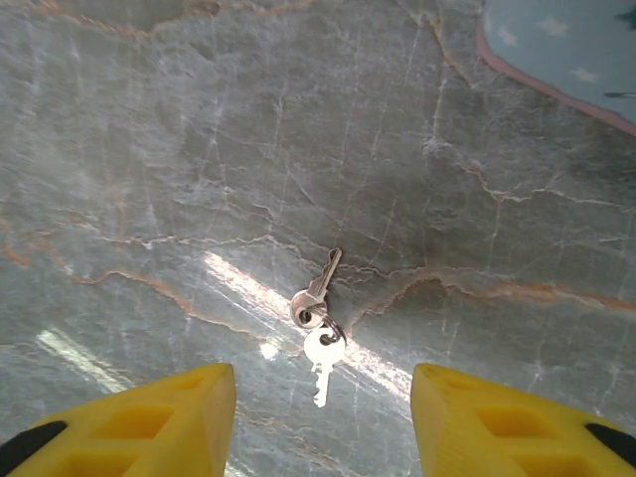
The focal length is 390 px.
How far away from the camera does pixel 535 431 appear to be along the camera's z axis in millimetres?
67

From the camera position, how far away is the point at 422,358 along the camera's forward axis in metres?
0.13

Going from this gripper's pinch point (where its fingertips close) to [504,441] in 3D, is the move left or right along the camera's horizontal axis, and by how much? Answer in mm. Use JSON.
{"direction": "right", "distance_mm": 28}

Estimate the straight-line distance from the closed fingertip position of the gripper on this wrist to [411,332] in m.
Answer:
0.05

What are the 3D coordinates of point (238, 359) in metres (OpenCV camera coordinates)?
(-0.031, 0.046, 0.144)

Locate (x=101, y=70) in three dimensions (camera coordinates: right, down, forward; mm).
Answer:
(-81, -61, 142)

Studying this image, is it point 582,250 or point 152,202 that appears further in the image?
point 152,202

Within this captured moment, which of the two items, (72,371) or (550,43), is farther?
(72,371)

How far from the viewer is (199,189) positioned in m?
0.14

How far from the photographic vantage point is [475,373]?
0.13 meters

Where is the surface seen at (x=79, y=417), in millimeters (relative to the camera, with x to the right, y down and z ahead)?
(-41, 31, 66)

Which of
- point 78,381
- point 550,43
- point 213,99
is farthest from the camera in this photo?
point 78,381

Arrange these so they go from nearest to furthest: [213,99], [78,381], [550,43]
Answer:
[550,43] → [213,99] → [78,381]

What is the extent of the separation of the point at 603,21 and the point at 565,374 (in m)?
0.10

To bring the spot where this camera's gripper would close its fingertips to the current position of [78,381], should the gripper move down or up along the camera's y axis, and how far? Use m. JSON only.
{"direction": "down", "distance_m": 0.026}

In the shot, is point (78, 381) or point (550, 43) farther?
point (78, 381)

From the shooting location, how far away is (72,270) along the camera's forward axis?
156 mm

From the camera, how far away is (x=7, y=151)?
0.510ft

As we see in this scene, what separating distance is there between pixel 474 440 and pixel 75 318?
16.0 centimetres

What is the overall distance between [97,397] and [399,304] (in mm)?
132

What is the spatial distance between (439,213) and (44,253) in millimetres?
156

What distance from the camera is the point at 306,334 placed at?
137mm

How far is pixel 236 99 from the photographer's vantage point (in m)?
0.13

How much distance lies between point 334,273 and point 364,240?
0.050 ft

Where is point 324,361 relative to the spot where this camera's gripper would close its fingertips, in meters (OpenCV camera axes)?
(0.000, 0.009, 0.042)

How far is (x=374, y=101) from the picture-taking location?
12.2 centimetres

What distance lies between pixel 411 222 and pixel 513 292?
38mm
